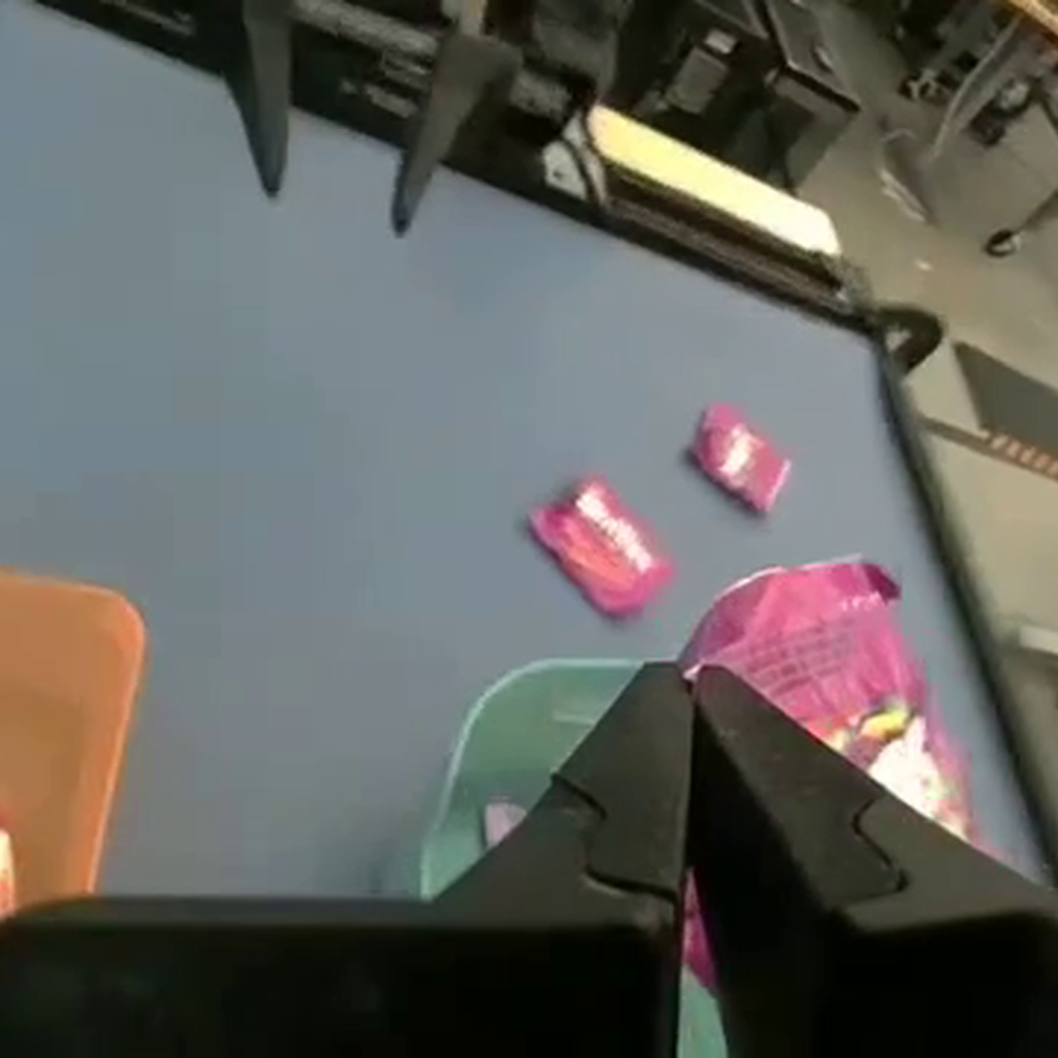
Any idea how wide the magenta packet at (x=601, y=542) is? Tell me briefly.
The magenta packet at (x=601, y=542) measures 7.8 cm across.

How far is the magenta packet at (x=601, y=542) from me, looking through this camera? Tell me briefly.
In this image, the depth of the magenta packet at (x=601, y=542) is roughly 54.9 cm.

